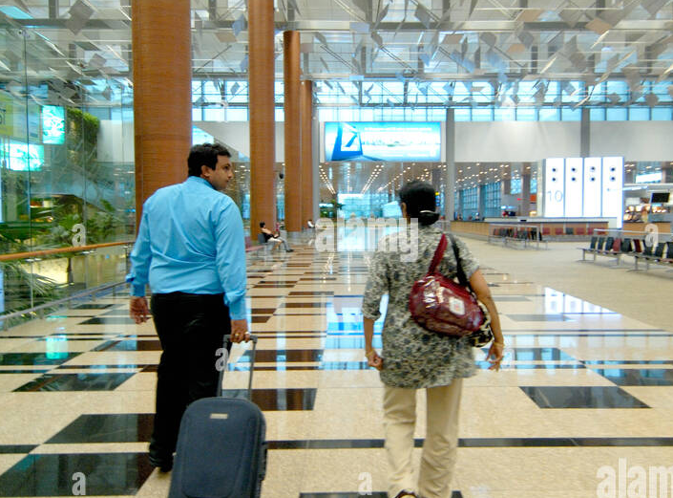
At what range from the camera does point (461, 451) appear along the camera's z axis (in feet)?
13.9

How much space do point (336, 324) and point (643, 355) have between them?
12.1 feet

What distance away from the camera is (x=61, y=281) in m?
10.5

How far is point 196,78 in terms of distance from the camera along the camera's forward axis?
41507 mm

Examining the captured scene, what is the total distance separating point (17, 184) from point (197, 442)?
7.98 meters

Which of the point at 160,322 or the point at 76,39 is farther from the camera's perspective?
the point at 76,39

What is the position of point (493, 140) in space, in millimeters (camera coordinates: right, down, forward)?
(9614, -6635, 45600)

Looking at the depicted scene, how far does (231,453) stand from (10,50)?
28.4ft

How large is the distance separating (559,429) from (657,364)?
244cm

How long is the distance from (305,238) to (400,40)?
30.9 ft

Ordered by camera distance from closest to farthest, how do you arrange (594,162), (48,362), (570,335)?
(48,362) → (570,335) → (594,162)

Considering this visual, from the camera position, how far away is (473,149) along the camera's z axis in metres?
45.6

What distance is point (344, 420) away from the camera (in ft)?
16.1

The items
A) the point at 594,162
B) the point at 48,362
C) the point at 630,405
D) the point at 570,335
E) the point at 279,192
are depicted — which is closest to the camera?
the point at 630,405

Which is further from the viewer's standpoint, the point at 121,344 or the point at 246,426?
the point at 121,344

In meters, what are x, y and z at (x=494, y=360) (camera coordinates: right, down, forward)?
(0.68, 0.48, 3.14)

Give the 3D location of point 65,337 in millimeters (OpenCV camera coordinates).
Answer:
(-2975, 984, 8297)

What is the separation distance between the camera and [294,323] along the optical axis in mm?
9286

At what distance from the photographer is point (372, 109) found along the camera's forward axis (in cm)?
4772

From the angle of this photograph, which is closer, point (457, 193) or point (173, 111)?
point (173, 111)

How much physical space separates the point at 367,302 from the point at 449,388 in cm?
51

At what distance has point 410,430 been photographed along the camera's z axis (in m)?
3.21

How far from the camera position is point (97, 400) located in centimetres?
548
